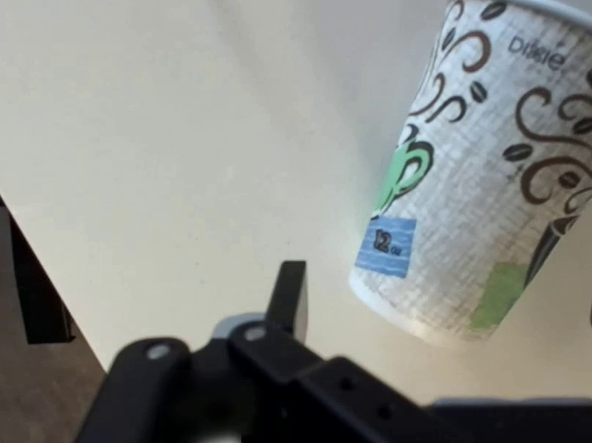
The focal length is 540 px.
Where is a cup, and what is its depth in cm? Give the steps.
Position in the image: (541, 91)
Edges: (460, 343), (573, 8)
Size in the image = √((573 - 460)² + (343 - 8)²) = 354 px
True size ≈ 11.6 cm
Depth = focal length × true size / size in the image = 540 × 11.6 / 354 = 17.7 cm
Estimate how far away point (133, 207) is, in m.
0.231
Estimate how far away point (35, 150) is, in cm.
22.4
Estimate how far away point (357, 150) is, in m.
0.239
